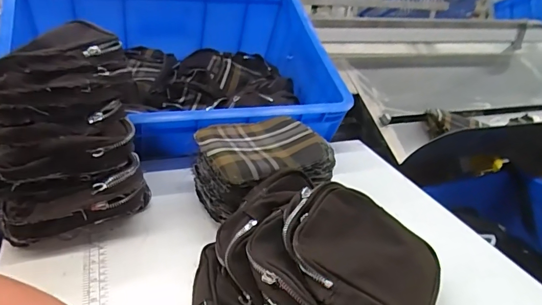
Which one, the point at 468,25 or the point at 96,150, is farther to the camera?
the point at 468,25

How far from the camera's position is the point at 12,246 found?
41.5 centimetres

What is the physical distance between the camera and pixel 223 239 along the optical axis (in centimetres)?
38.7

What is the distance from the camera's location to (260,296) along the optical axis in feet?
1.135

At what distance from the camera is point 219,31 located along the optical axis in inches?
35.44

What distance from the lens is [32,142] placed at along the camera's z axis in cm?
40.5

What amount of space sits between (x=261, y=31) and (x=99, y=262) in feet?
2.170

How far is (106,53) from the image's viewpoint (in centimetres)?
47.0

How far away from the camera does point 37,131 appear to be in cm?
40.9

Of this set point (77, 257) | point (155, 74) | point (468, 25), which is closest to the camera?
point (77, 257)

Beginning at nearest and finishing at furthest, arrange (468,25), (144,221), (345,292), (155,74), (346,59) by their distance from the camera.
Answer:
(345,292) → (144,221) → (155,74) → (346,59) → (468,25)

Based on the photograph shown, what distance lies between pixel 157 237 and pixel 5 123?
192mm

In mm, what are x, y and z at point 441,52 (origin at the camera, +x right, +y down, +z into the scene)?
(547, -322, 1304)

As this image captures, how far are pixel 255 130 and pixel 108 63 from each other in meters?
0.200

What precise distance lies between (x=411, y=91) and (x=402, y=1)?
36.31 inches

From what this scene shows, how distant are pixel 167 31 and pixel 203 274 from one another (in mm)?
612

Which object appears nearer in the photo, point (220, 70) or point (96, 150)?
point (96, 150)

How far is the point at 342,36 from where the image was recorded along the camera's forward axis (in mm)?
1144

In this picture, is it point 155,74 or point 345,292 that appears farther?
point 155,74

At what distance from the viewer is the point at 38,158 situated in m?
0.405

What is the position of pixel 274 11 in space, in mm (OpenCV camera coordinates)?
(8, -308, 882)

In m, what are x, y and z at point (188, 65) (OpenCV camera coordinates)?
(-0.169, -0.179, 0.831)

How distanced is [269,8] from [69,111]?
56.2 cm
